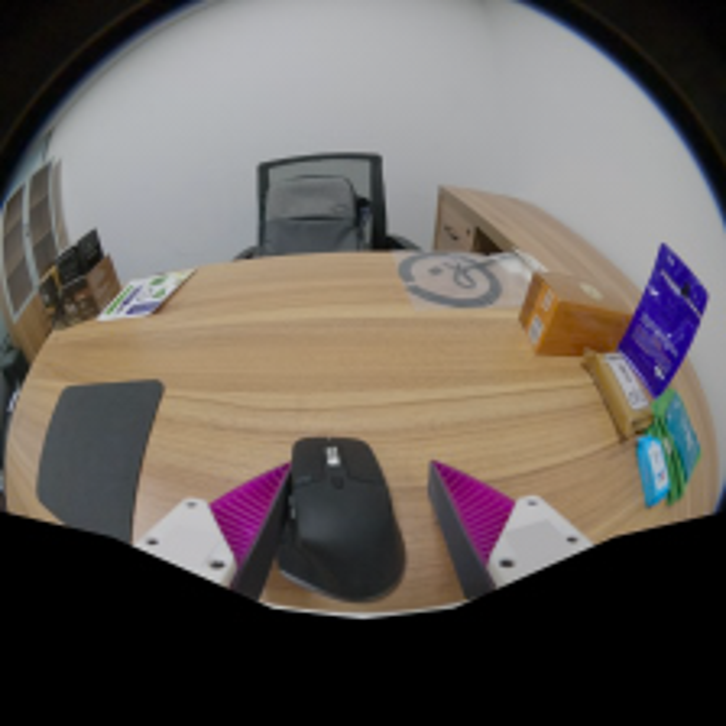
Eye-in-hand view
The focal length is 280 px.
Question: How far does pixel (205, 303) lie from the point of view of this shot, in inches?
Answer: approx. 14.3 in

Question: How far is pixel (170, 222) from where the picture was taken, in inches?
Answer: approx. 51.2 in

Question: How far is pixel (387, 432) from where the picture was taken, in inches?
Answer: approx. 8.8 in

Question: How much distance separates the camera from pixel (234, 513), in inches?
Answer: approx. 3.9 in

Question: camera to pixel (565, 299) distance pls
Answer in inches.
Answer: approx. 9.3 in

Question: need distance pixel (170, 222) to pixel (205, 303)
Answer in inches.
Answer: approx. 62.2 in

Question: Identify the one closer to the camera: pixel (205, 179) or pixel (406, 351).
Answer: pixel (406, 351)

